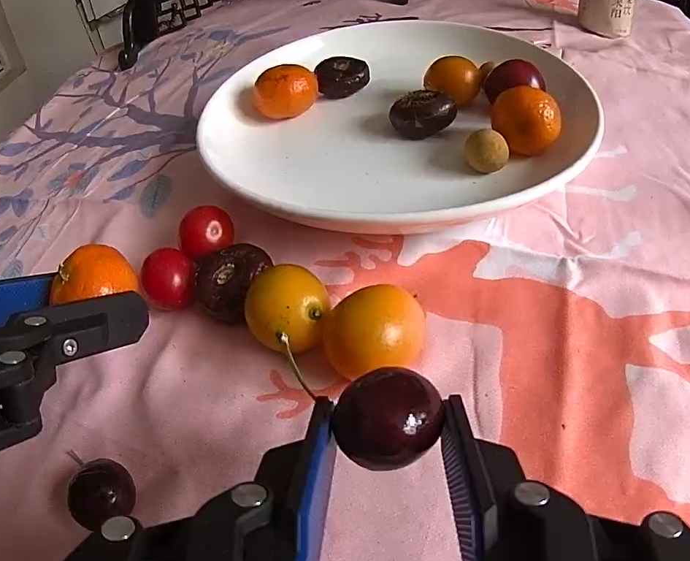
Is the spot at (x=474, y=198) further back in the scene than the cherry located at (x=389, y=419)? (yes/no)

yes

Camera-to-spot at (x=169, y=253) range in millimeters? Tell me briefly.

Around 211 mm.

Need depth of the spot at (x=451, y=217) from the camera. [millimeters] Tell me briefly.

Depth: 182 mm.

